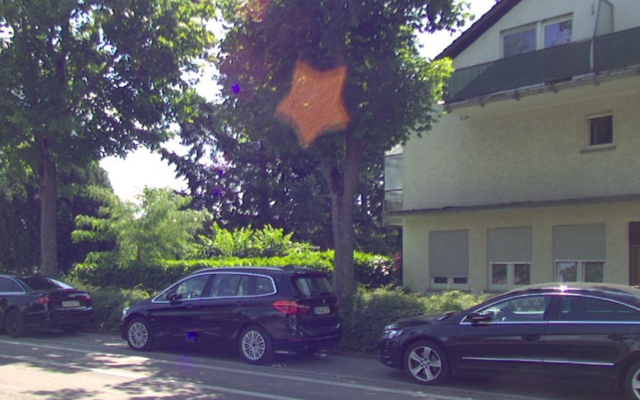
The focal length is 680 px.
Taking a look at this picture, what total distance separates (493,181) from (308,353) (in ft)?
32.7

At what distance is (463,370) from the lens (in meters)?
9.50

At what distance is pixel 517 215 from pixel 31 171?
51.0ft

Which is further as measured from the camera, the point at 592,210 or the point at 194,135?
the point at 194,135

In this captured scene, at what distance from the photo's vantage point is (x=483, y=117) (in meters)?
20.9

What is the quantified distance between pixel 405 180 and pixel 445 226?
77.0 inches

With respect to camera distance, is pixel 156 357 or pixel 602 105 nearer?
pixel 156 357

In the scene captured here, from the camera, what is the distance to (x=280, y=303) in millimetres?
11095

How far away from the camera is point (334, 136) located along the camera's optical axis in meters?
13.3

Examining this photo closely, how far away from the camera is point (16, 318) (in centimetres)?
1455

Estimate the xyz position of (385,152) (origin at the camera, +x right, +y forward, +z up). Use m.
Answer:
(1.21, 13.84, 0.89)

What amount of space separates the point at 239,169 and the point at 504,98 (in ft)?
65.5

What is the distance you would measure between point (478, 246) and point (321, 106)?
8345mm

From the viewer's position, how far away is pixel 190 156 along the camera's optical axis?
39.0 meters

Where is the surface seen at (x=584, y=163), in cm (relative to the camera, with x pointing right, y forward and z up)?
(660, 1900, 84)

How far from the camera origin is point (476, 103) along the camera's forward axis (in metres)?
19.6

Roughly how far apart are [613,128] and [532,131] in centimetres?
293

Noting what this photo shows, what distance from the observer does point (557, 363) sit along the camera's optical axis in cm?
885

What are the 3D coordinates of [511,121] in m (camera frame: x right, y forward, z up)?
(5.15, 20.30, 2.05)

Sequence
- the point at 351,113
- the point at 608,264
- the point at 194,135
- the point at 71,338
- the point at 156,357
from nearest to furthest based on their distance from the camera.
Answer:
the point at 156,357 → the point at 351,113 → the point at 71,338 → the point at 608,264 → the point at 194,135

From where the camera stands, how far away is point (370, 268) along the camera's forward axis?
65.9 ft

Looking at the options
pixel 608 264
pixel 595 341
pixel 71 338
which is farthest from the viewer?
pixel 608 264

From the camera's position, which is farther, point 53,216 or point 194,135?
point 194,135
